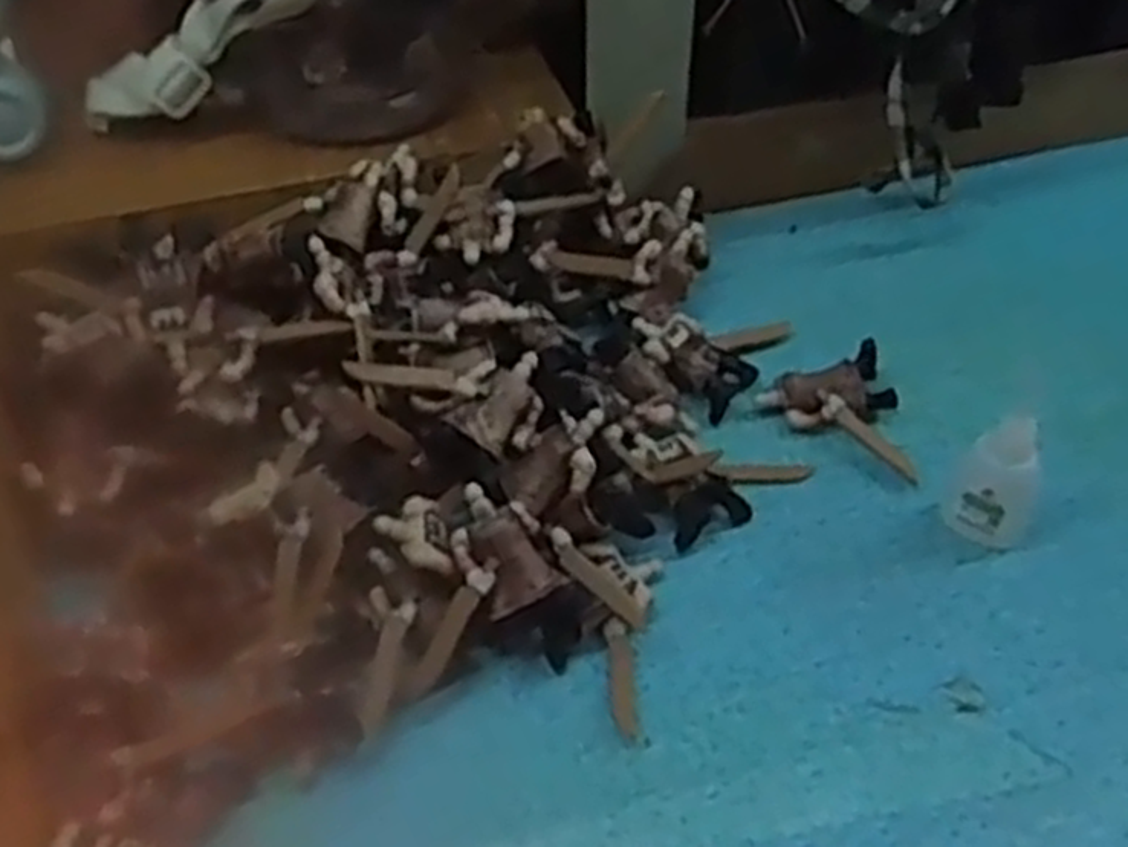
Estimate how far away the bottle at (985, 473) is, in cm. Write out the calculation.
Edges: (1007, 417), (1006, 549)
Physical size ≈ 5.3 cm
Apparent size = √((1007 - 1006)² + (549 - 417)²) = 132 px
Focal length ≈ 1170 px
Depth = focal length · physical size / apparent size = 1170 · 5.3 / 132 = 47.0 cm
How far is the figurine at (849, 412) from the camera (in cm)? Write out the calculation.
Edges: (860, 343), (917, 482)
Physical size ≈ 6.8 cm
Apparent size = √((917 - 860)² + (482 - 343)²) = 150 px
Depth = focal length · physical size / apparent size = 1170 · 6.8 / 150 = 53.0 cm
